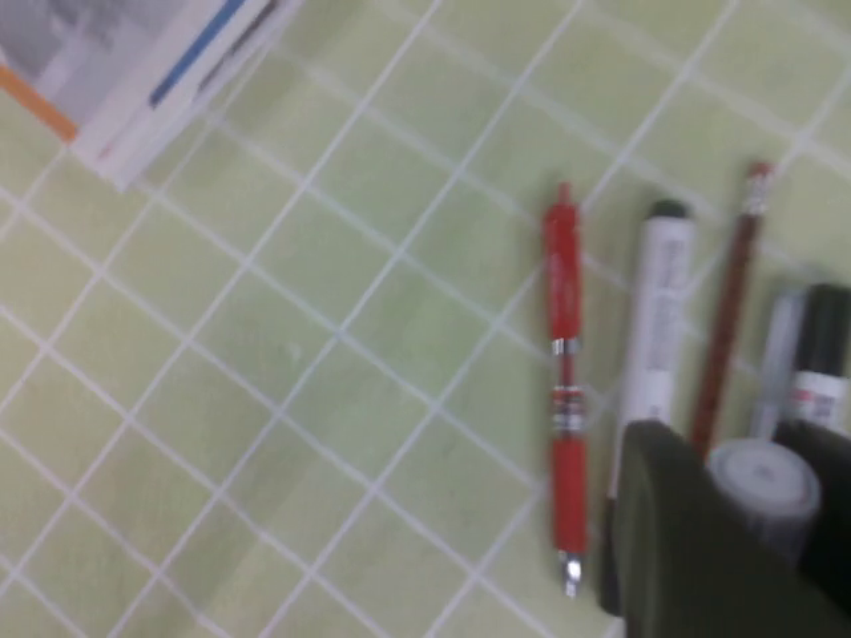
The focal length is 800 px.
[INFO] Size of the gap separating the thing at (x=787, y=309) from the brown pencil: 0.01 m
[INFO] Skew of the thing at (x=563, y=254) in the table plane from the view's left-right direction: 89°
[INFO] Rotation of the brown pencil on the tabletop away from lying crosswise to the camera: 75°
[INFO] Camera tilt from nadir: 12°
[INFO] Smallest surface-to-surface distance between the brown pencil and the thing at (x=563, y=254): 0.04 m
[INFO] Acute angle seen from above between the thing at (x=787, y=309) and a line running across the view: 78°
